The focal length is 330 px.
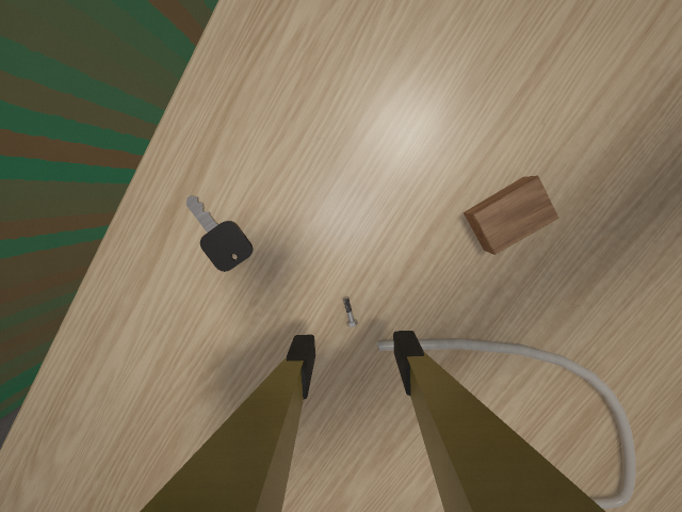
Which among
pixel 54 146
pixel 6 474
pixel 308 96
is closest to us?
pixel 308 96

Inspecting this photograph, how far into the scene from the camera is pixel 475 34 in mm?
177

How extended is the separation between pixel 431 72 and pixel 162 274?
19.7cm

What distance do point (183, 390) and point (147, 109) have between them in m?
0.738

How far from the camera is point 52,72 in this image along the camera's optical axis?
1.633 feet

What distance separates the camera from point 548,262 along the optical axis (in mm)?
200

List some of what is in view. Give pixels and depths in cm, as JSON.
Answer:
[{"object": "block", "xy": [512, 214], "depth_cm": 17.9}, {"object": "bolt", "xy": [350, 313], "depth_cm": 20.2}, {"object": "key", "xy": [220, 238], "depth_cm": 19.6}]

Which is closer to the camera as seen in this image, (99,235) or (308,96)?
(308,96)

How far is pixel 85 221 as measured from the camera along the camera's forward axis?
756mm

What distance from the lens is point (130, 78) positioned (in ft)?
2.102

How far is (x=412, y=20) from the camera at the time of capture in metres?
0.176

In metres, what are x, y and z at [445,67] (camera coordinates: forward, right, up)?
(0.180, 0.057, 0.103)

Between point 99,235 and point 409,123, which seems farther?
point 99,235

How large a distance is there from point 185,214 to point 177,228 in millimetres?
10

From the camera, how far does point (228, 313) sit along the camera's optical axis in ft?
0.684

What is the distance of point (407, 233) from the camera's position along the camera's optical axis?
19.8 cm

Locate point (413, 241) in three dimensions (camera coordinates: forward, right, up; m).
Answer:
(0.198, 0.044, 0.009)

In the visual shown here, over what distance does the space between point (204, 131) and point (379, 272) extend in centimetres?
13.1
